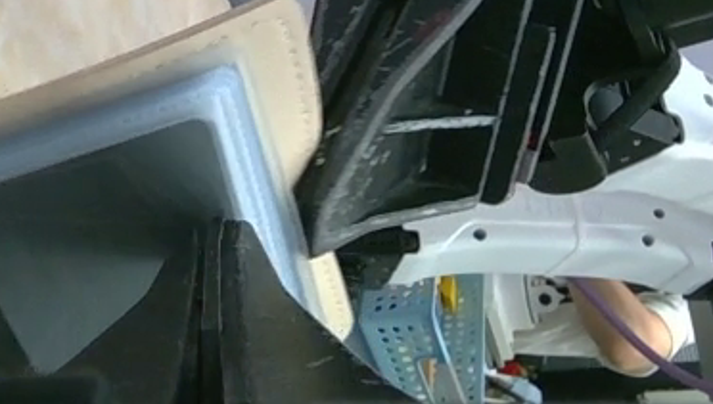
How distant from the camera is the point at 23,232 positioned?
135 millimetres

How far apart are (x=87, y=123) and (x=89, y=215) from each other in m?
0.016

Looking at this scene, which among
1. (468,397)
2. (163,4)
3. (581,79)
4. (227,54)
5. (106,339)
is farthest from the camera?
(468,397)

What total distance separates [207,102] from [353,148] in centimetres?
4.7

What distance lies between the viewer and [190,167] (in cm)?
13.8

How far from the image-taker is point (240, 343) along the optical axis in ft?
0.310

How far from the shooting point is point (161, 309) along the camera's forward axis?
103 mm

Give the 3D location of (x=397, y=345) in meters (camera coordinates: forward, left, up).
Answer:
(0.897, -0.038, -0.148)

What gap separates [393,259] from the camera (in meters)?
0.491

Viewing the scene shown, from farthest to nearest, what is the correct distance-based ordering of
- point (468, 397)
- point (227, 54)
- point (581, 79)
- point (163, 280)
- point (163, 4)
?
point (468, 397)
point (163, 4)
point (581, 79)
point (227, 54)
point (163, 280)

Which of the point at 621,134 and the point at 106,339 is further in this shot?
the point at 621,134

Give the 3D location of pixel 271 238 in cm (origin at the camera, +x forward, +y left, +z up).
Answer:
(15.5, 1.6, -0.7)

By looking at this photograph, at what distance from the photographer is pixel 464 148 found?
23.0cm

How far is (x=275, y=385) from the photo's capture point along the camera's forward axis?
0.082 meters

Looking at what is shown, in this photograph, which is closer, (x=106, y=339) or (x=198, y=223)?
(x=106, y=339)

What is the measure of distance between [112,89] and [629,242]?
17.21 inches

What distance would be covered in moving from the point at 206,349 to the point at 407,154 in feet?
0.421

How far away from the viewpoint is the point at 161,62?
0.133 meters

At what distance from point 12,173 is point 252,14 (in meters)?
0.050

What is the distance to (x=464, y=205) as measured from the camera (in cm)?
22.9

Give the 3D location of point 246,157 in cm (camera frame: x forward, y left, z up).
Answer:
(14.5, 2.0, 0.8)

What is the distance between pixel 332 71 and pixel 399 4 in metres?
0.027

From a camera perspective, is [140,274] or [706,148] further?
[706,148]
